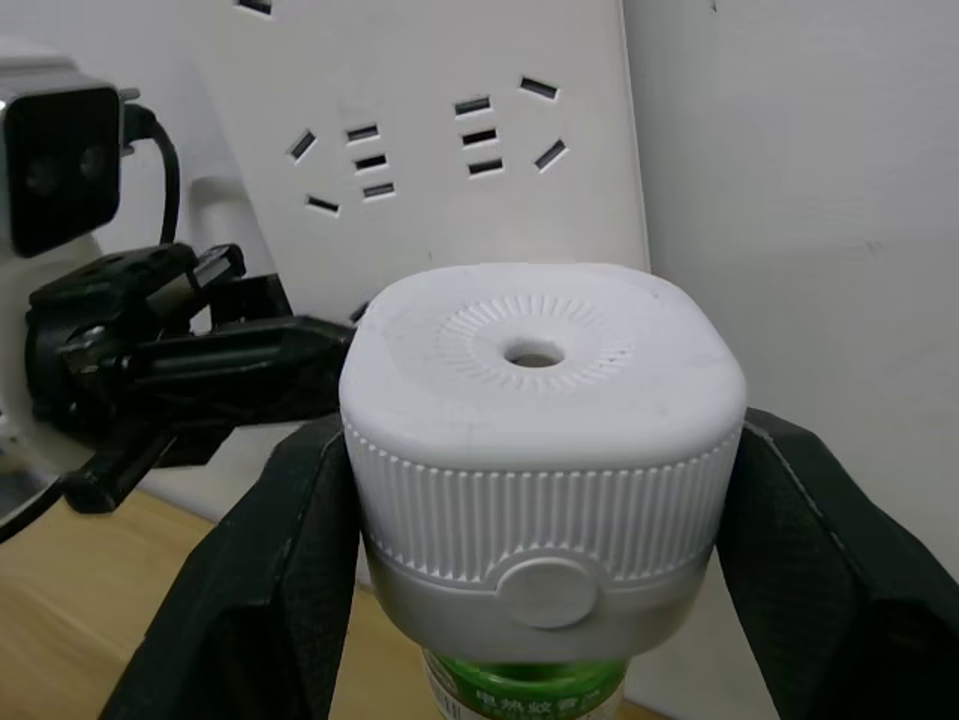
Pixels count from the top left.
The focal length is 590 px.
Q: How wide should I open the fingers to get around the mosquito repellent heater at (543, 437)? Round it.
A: 5 cm
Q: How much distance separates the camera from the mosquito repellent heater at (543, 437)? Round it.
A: 7 cm
